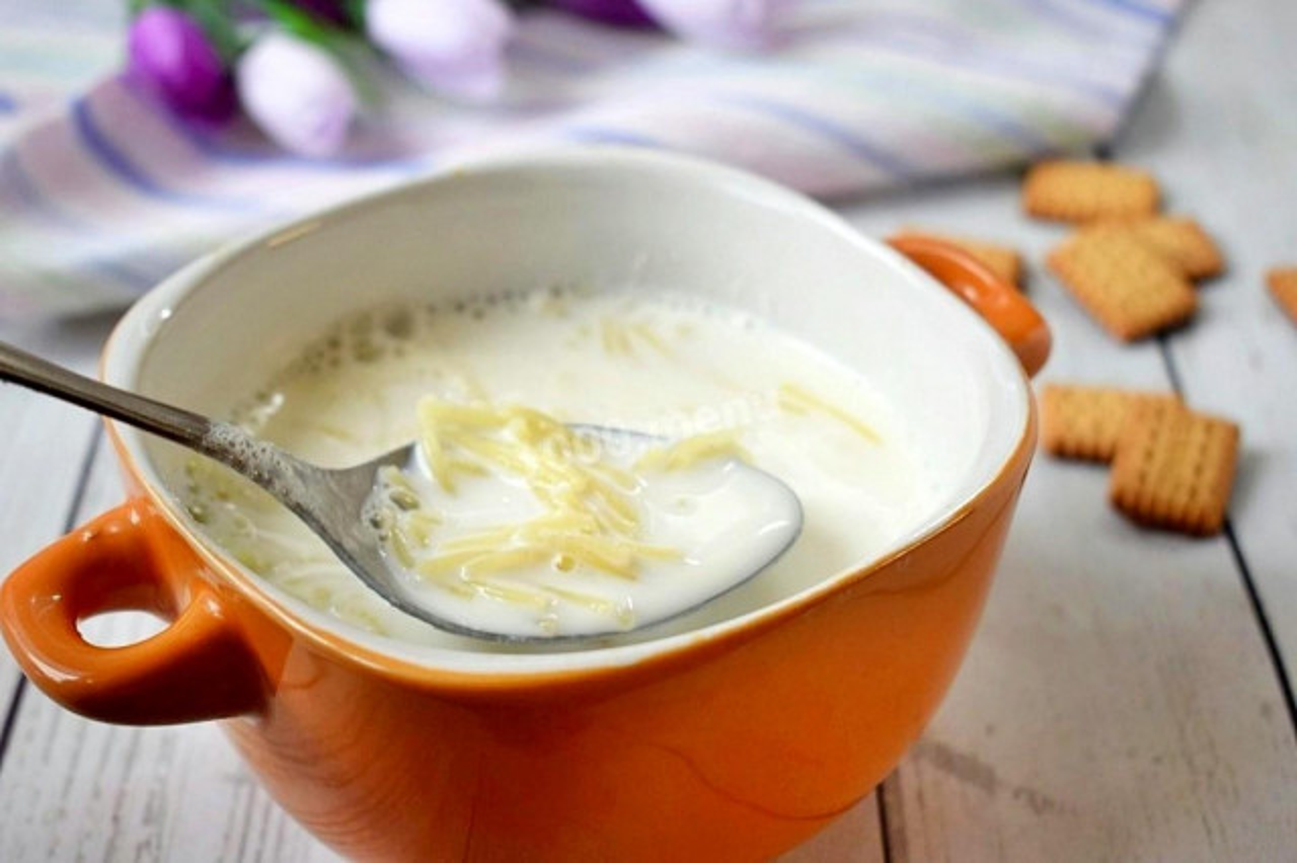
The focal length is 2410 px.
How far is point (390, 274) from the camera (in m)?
0.40
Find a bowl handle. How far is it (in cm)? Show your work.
Position in the image: (983, 296)
Opposite edges: (904, 236), (1048, 351)
Span in the image = sqrt((1048 - 904)^2 + (351 - 236)^2) = 184 px
Actual span: about 2.8 cm
Depth = focal length * actual span / span in the image = 2410 * 2.8 / 184 = 36.7 cm
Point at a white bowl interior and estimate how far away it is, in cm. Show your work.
Position in the image: (592, 248)
Opposite edges: (138, 304), (989, 329)
Span in the image = sqrt((989 - 138)^2 + (329 - 304)^2) = 851 px
Actual span: about 13.7 cm
Depth = focal length * actual span / span in the image = 2410 * 13.7 / 851 = 38.8 cm
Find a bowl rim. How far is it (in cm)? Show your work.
Position in the image: (521, 665)
Opposite edges: (116, 446), (1032, 446)
Span in the image = 1032 - 116 = 916 px
Actual span: about 11.3 cm
Depth = focal length * actual span / span in the image = 2410 * 11.3 / 916 = 29.7 cm
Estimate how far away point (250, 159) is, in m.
0.50
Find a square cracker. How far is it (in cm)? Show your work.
Position in the image: (1123, 284)
Opposite edges: (1056, 248), (1190, 317)
Span in the image = sqrt((1190 - 1056)^2 + (317 - 248)^2) = 151 px
Actual span: about 2.9 cm
Depth = focal length * actual span / span in the image = 2410 * 2.9 / 151 = 46.3 cm
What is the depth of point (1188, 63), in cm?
56.0
